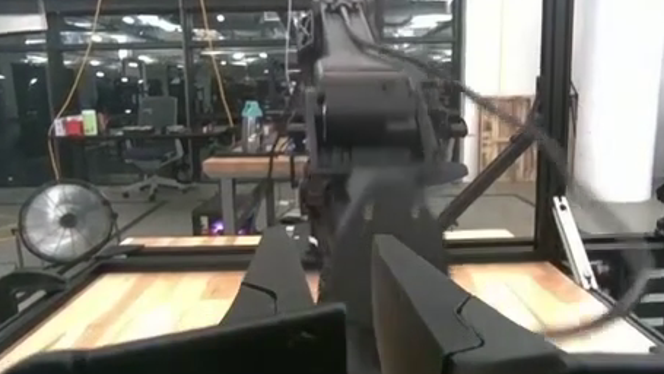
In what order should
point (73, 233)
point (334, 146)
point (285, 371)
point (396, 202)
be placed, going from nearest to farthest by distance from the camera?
point (285, 371)
point (396, 202)
point (334, 146)
point (73, 233)

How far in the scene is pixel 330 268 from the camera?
0.230 m

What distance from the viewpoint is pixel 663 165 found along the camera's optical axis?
3625mm

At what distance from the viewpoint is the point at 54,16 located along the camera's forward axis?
432.9cm

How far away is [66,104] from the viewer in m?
4.387

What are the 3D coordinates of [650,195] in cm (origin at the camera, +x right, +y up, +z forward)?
(246.0, -6.2, 360.2)

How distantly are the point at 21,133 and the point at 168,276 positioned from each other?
4.589 m

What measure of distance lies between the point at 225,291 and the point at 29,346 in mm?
242

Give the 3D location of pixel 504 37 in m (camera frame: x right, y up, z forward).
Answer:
(1.665, 1.446, 4.498)

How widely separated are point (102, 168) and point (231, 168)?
253.7 centimetres

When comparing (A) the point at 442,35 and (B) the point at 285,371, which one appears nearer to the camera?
(B) the point at 285,371

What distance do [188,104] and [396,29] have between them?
211.2 cm

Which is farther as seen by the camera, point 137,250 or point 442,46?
point 442,46

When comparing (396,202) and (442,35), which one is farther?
(442,35)

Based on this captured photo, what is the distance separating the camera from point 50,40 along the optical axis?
4.349m

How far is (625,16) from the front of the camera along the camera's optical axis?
11.314 feet

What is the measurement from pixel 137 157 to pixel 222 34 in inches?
53.67

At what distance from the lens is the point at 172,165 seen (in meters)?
4.037

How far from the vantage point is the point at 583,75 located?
3.543m

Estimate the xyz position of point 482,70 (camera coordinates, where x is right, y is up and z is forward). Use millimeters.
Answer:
(1475, 1139, 4585)

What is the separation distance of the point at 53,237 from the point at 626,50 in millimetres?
4248

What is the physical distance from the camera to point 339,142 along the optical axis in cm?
28.7

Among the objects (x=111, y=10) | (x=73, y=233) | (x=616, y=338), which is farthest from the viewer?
(x=111, y=10)
